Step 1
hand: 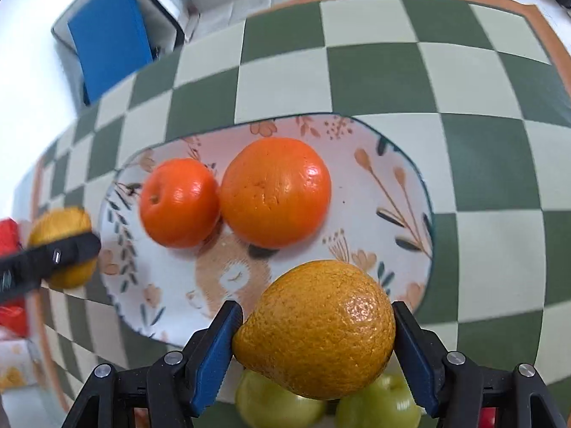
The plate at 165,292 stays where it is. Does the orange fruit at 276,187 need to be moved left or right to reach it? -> Left.
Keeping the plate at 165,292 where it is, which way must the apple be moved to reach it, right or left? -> Left.
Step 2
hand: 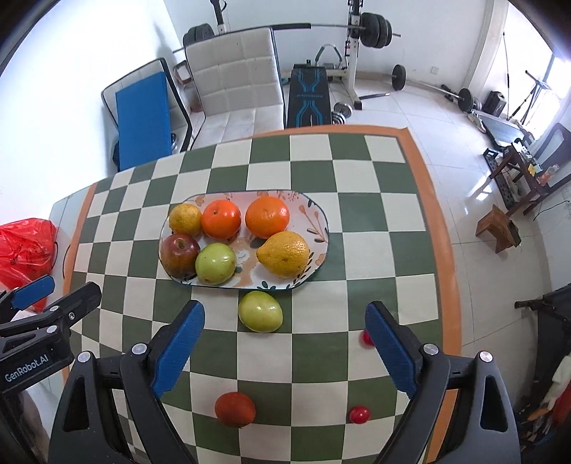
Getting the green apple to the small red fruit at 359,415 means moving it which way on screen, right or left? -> Right.
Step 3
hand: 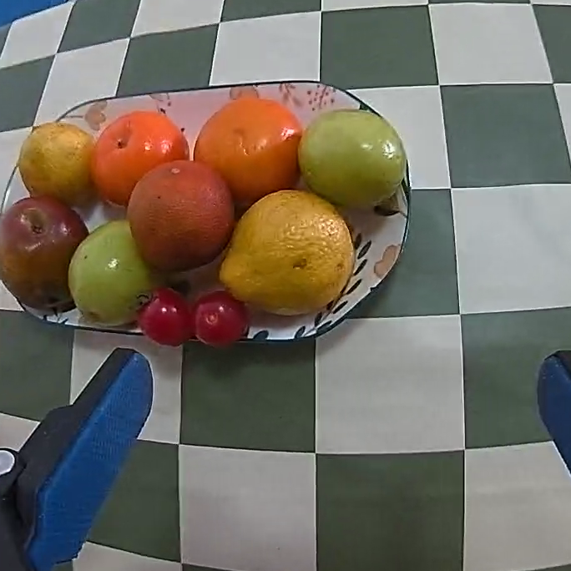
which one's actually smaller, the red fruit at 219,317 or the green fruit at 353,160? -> The red fruit.
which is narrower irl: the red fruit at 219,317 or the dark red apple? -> The red fruit.
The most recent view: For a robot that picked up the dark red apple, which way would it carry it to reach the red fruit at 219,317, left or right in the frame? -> Right.
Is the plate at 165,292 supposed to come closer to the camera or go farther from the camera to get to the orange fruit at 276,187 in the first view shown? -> Closer.
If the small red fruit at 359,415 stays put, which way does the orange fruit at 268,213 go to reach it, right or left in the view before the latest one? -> Right.
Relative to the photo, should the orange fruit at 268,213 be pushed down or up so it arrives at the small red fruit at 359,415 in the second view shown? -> Down.
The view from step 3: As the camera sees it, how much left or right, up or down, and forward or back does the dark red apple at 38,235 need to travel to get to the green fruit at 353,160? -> Right: 17.6 cm / up: 3.8 cm / back: 0.6 cm.
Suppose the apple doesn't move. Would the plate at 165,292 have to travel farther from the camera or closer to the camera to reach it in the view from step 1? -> Closer.
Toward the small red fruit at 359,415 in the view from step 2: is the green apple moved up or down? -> Down.
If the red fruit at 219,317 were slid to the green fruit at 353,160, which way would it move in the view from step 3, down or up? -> Up.
